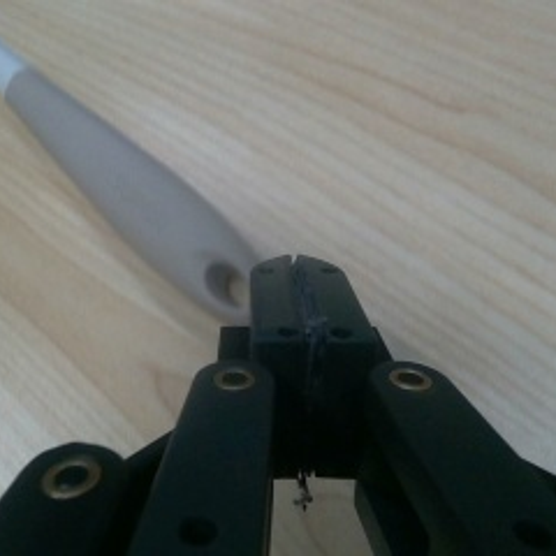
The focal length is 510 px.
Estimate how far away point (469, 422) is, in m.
0.06
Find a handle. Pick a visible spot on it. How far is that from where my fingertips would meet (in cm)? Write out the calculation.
Where the fingertips would meet: at (282, 307), depth: about 11.2 cm
Handle: at (165, 221), depth: about 14.2 cm
Forward = object depth - fingertip depth = 14.2 - 11.2 = 3.0 cm
Right of the fingertips: about -3.0 cm
Down from the fingertips: about -2.2 cm
Straight-line distance = sqrt(forward^2 + right^2 + down^2) = sqrt(3.0^2 + (-3.0)^2 + (-2.2)^2) = 4.8 cm
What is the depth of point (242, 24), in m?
0.19
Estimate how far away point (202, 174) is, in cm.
15.8
